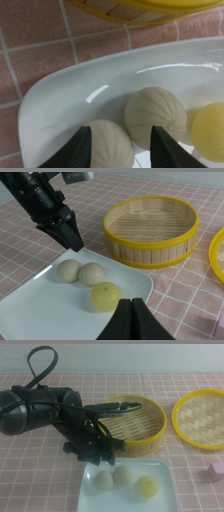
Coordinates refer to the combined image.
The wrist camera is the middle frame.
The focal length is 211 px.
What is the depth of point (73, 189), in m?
0.794
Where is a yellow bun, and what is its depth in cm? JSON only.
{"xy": [106, 295], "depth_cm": 36.5}
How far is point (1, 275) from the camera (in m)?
0.493
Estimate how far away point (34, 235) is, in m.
0.600
